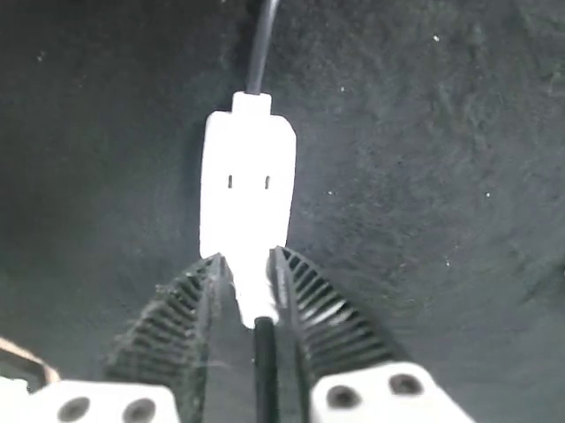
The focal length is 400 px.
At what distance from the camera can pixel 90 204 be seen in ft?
0.452

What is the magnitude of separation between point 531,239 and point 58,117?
16.9cm

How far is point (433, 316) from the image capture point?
0.165 metres

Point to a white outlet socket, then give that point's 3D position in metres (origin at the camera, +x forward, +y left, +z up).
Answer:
(246, 189), at (0.128, 0.010, 0.006)

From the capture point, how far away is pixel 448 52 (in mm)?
121

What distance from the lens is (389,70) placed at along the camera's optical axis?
0.122 meters

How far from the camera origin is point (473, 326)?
168 mm

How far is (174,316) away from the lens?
0.096 m

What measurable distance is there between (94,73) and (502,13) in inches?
4.76

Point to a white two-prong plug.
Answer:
(253, 295)

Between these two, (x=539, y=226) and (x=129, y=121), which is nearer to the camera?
(x=129, y=121)

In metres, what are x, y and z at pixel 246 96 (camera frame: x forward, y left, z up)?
(0.122, 0.009, 0.034)

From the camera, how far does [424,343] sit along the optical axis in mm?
171

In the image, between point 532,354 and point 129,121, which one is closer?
point 129,121

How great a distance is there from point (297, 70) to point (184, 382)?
0.296 feet

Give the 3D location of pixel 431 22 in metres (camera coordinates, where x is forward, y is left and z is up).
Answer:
(0.117, -0.045, 0.053)

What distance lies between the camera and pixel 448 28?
0.386ft

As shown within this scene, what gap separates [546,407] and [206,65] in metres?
0.219

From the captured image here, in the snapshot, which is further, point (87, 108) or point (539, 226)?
point (539, 226)
